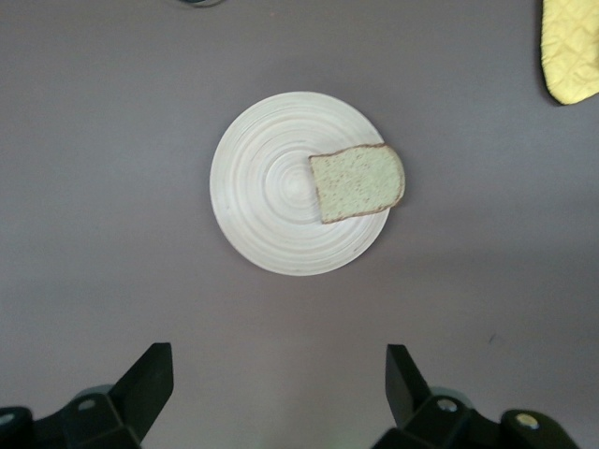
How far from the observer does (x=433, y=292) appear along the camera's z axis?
0.65 metres

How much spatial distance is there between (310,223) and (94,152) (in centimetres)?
40.9

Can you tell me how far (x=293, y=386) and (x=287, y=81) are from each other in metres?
0.56

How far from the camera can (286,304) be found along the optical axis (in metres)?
0.67

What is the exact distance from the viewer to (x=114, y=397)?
11.5cm

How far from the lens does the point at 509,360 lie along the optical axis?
655mm

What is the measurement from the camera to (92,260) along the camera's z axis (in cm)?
67.9

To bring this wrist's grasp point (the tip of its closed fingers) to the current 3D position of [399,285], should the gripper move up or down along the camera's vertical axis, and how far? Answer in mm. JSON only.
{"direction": "down", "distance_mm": 41}

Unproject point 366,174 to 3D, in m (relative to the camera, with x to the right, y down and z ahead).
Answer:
(0.101, -0.085, 0.572)

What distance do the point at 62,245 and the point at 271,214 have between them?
40.7 centimetres

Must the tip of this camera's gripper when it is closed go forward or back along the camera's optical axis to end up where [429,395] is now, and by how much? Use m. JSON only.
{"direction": "back", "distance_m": 0.048}

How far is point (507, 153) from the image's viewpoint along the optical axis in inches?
23.77

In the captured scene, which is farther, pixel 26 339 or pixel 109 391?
pixel 26 339

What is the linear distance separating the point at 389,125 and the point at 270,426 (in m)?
0.61

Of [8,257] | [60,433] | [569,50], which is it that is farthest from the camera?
[8,257]

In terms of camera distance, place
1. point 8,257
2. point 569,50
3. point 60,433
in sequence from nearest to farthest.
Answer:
point 60,433 → point 569,50 → point 8,257

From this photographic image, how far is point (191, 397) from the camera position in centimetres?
70.7

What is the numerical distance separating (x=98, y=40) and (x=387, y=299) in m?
0.68

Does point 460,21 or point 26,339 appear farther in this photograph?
point 26,339

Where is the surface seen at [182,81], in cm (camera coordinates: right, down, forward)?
(-20.8, -25.4, 62.4)

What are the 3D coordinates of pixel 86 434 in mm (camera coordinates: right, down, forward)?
(-53, 51, 88)

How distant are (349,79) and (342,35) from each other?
0.239 feet

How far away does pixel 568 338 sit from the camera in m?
0.64

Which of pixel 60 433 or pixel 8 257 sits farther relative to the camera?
pixel 8 257

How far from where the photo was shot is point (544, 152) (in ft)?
1.97

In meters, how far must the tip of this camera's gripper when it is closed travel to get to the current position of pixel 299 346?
0.54

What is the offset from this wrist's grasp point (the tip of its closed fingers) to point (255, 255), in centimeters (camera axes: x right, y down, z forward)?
(-7.2, -1.5, 47.0)
